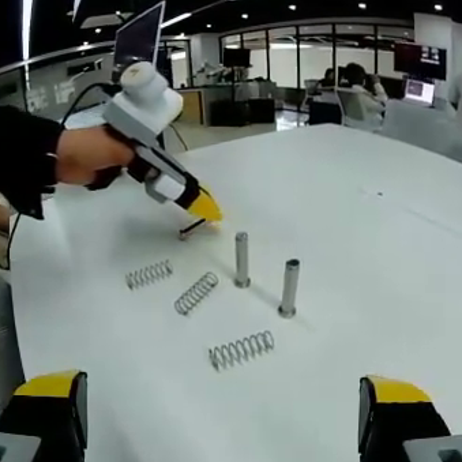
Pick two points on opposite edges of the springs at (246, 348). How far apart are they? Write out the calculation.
Real span: about 5.5 cm
Edge pixels: (210, 361), (272, 340)
Span in the image = sqrt((272 - 210)^2 + (361 - 340)^2) = 65 px
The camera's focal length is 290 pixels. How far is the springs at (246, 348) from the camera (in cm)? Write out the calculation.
Depth = focal length * real span / span in the image = 290 * 5.5 / 65 = 24.5 cm
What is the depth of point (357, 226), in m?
0.380
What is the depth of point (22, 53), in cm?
370.3
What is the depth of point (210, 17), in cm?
473.9
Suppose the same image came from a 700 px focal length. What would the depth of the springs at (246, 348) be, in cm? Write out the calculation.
Depth = focal length * real span / span in the image = 700 * 5.5 / 65 = 59.2 cm
